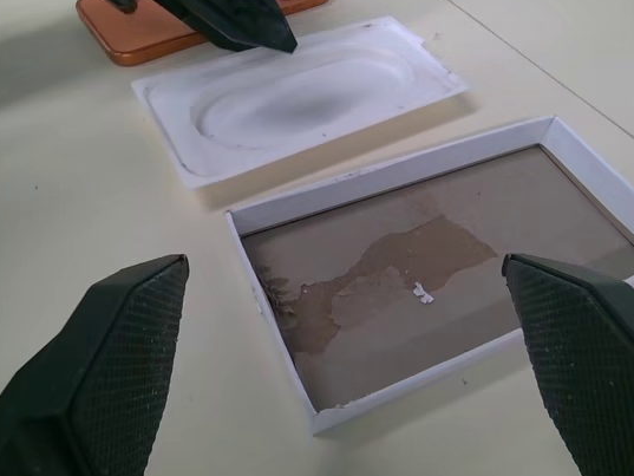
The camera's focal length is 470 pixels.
1. For my depth test, please say which of the point at (352, 367) and the point at (553, 125) is the farther object.
The point at (553, 125).
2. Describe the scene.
A shallow white-edged box with a torn, brownish-grey inside lies open on a pale surface. Behind it are a white piece with an oval recess and part of an orange-brown object. Dark gripper parts show at the left and right edges and at the top.
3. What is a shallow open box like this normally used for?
It is normally used for holding or packaging items.
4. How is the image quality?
The image is fairly clear but a little soft, with muted light.
5. Determine whether the flat white oval-recessed insert at (289, 98) is located at a distance greater than 70 centimeters from the camera.
No.
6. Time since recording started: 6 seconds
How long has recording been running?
Recording has been running for 6 seconds.
